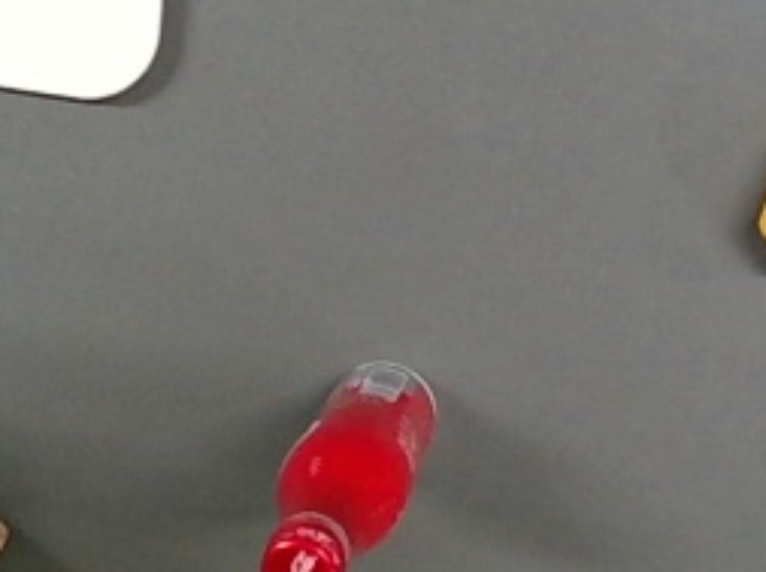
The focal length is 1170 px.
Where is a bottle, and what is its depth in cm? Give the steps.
Pixel: (349, 470)
Opposite edges: (292, 449), (396, 522)
Span in pixels = √((396 - 292)² + (522 - 449)²) = 127 px
Real span ≈ 5.1 cm
Depth = focal length × real span / span in pixels = 1170 × 5.1 / 127 = 47.0 cm
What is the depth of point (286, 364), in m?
0.570
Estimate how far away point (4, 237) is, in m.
0.559
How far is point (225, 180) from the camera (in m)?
0.553
